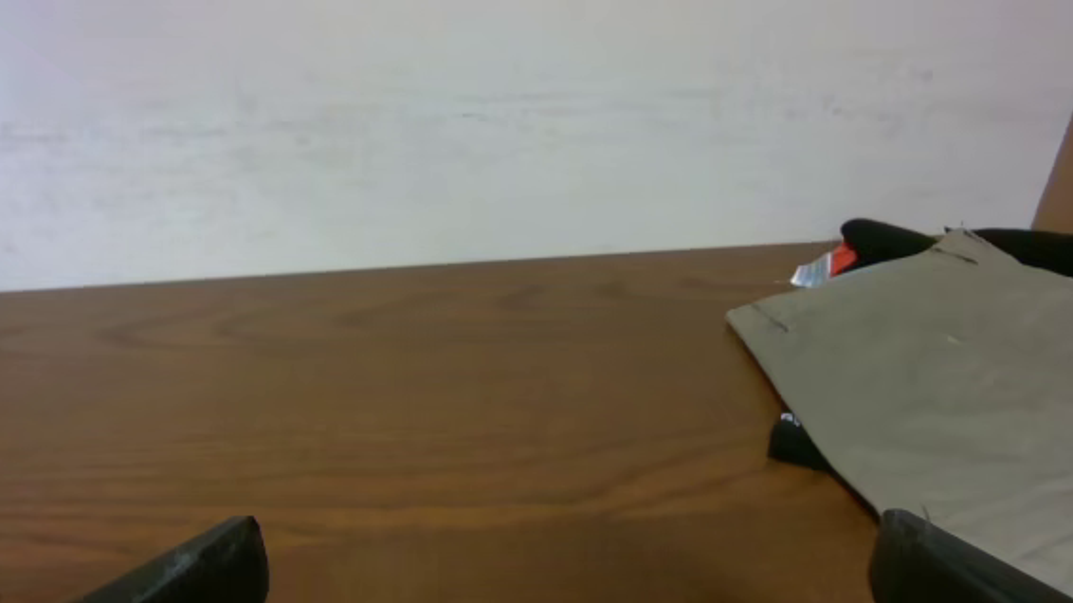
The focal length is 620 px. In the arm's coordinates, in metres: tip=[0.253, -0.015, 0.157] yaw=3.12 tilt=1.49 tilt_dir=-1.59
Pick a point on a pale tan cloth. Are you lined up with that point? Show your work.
Pale tan cloth: pixel (971, 370)
Going straight down, the gripper lands: below the picture
Gap right in the picture ≈ 0.244 m
Gap up in the picture ≈ 0.256 m
Picture right, in the arm's axes = (cos(yaw), sin(yaw)) = (cos(3.12), sin(3.12)) = (-1.000, 0.022)
Picture up, in the arm's axes = (-sin(yaw), cos(yaw)) = (-0.022, -1.000)
Move = gap right × picture right + gap up × picture up = 0.244 × (-1.000, 0.022) + 0.256 × (-0.022, -1.000) = (-0.250, -0.251) m
New position = tip + move = (0.253, -0.015) + (-0.250, -0.251) = (0.003, -0.266) m
Length of the move = √((-0.250)² + (-0.251)²) = 0.354 m
Lined up (within 0.02 m)? 0.354 ≥ 0.02, so no
